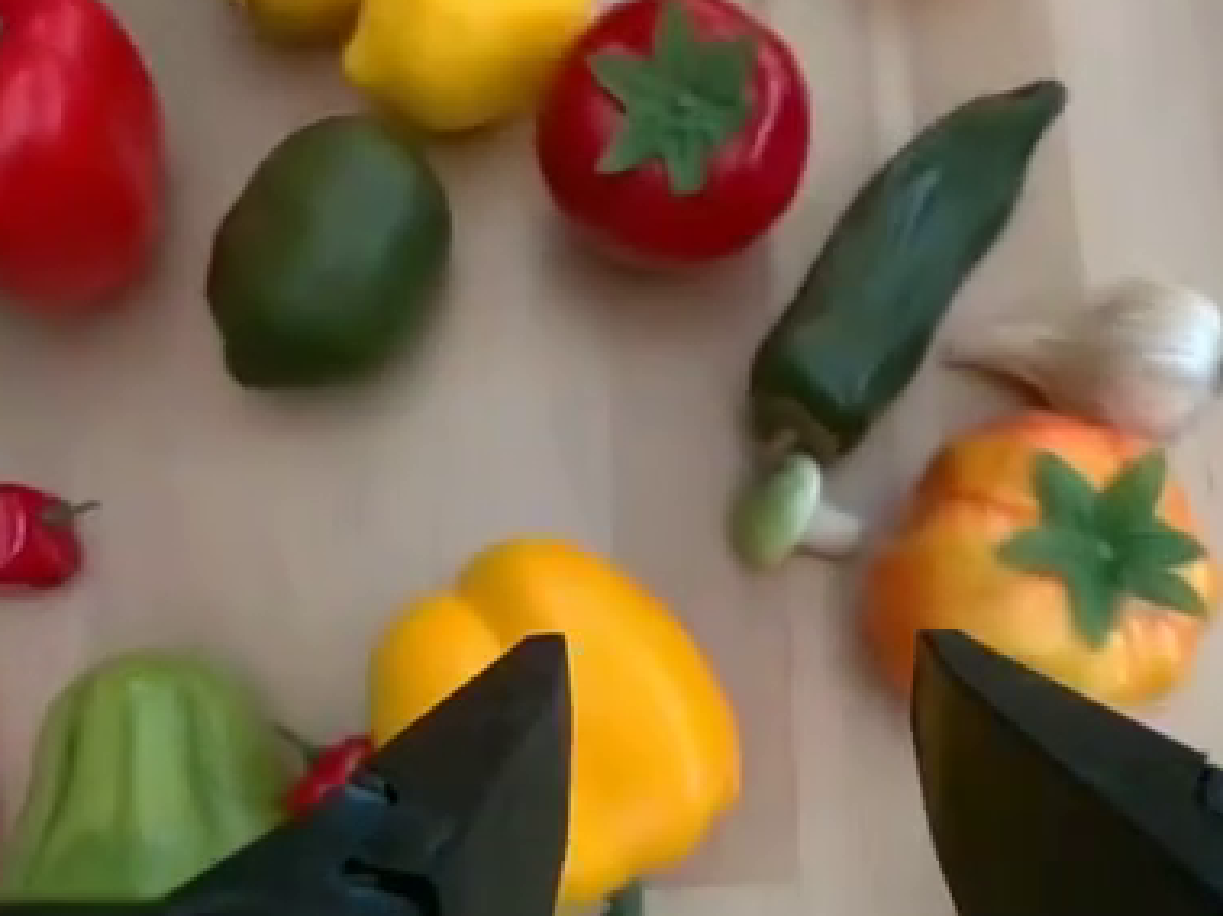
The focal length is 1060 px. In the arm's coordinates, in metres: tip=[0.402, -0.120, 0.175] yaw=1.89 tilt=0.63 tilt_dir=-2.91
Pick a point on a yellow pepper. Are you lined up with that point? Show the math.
Yellow pepper: pixel (646, 724)
Spot straight below the gripper: (644, 744)
Gap right in the image ≈ 0.000 m
Gap up in the image ≈ 0.004 m
Image right, in the arm's axes = (cos(yaw), sin(yaw)) = (cos(1.89), sin(1.89)) = (-0.314, 0.949)
Image up, in the arm's axes = (-sin(yaw), cos(yaw)) = (-0.949, -0.314)
Move = gap right * image right + gap up * image up = 0.000 * (-0.314, 0.949) + 0.004 * (-0.949, -0.314) = (-0.004, -0.001) m
Goal = tip + move = (0.402, -0.120) + (-0.004, -0.001) = (0.398, -0.121) m
Distance to move = sqrt((-0.004)^2 + (-0.001)^2) = 0.004 m
Lined up (within 0.02 m)? 0.004 < 0.02, so yes
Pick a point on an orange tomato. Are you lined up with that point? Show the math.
Orange tomato: pixel (1040, 553)
Spot straight below the gripper: (644, 744)
Gap right in the image ≈ 0.088 m
Gap up in the image ≈ 0.041 m
Image right, in the arm's axes = (cos(yaw), sin(yaw)) = (cos(1.89), sin(1.89)) = (-0.314, 0.949)
Image up, in the arm's axes = (-sin(yaw), cos(yaw)) = (-0.949, -0.314)
Move = gap right * image right + gap up * image up = 0.088 * (-0.314, 0.949) + 0.041 * (-0.949, -0.314) = (-0.067, 0.071) m
Goal = tip + move = (0.402, -0.120) + (-0.067, 0.071) = (0.335, -0.049) m
Distance to move = sqrt((-0.067)^2 + 0.071^2) = 0.098 m
Lined up (within 0.02 m)? 0.098 >= 0.02, so no
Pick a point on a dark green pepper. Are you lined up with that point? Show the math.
Dark green pepper: pixel (892, 256)
Spot straight below the gripper: (644, 744)
Gap right in the image ≈ 0.069 m
Gap up in the image ≈ 0.128 m
Image right, in the arm's axes = (cos(yaw), sin(yaw)) = (cos(1.89), sin(1.89)) = (-0.314, 0.949)
Image up, in the arm's axes = (-sin(yaw), cos(yaw)) = (-0.949, -0.314)
Move = gap right * image right + gap up * image up = 0.069 * (-0.314, 0.949) + 0.128 * (-0.949, -0.314) = (-0.143, 0.025) m
Goal = tip + move = (0.402, -0.120) + (-0.143, 0.025) = (0.259, -0.095) m
Distance to move = sqrt((-0.143)^2 + 0.025^2) = 0.145 m
Lined up (within 0.02 m)? 0.145 >= 0.02, so no
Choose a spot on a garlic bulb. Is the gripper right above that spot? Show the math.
Garlic bulb: pixel (1114, 353)
Spot straight below the gripper: (644, 744)
Gap right in the image ≈ 0.125 m
Gap up in the image ≈ 0.101 m
Image right, in the arm's axes = (cos(yaw), sin(yaw)) = (cos(1.89), sin(1.89)) = (-0.314, 0.949)
Image up, in the arm's axes = (-sin(yaw), cos(yaw)) = (-0.949, -0.314)
Move = gap right * image right + gap up * image up = 0.125 * (-0.314, 0.949) + 0.101 * (-0.949, -0.314) = (-0.135, 0.087) m
Goal = tip + move = (0.402, -0.120) + (-0.135, 0.087) = (0.267, -0.033) m
Distance to move = sqrt((-0.135)^2 + 0.087^2) = 0.161 m
Lined up (within 0.02 m)? 0.161 >= 0.02, so no
